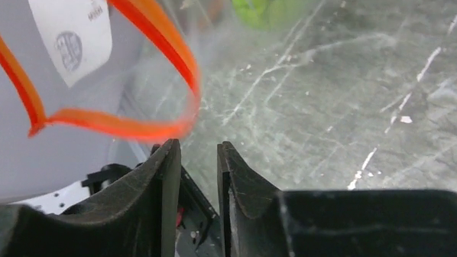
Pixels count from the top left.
end effector tip to the food distance - 313 millimeters
